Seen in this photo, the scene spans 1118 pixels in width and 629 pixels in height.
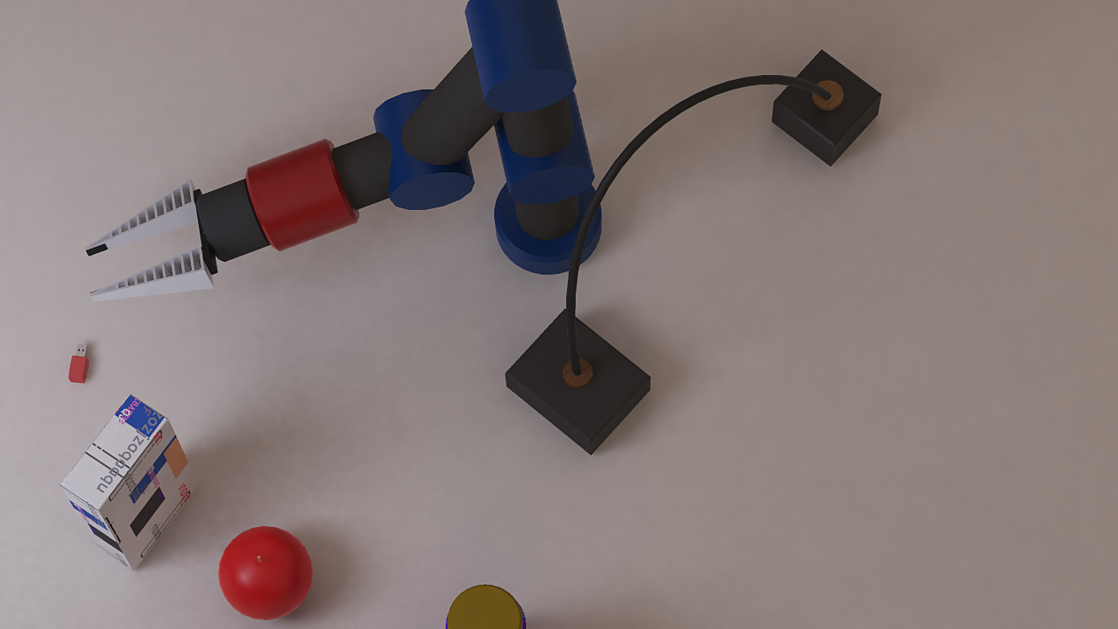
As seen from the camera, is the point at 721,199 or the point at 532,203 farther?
the point at 721,199

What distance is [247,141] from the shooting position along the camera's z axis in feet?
8.506

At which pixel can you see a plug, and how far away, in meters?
(79, 365), 2.508 meters

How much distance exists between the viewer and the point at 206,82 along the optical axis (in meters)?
2.614

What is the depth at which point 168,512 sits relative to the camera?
2.447 metres

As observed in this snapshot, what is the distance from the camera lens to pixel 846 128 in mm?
2532

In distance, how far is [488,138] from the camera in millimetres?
2588

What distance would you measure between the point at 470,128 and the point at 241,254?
24.8cm

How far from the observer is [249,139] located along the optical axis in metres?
2.593

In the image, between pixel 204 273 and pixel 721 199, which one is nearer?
pixel 204 273

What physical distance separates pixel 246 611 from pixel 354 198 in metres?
0.348

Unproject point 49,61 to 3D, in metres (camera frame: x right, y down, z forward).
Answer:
(-0.454, -0.226, 2.626)

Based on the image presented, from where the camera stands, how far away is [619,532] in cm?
245.6

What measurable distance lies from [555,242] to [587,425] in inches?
6.62

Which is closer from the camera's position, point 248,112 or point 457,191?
point 457,191

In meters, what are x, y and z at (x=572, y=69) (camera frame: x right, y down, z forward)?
(0.010, -0.183, 2.204)

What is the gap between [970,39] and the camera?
2610mm

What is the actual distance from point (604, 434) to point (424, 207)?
0.243 m
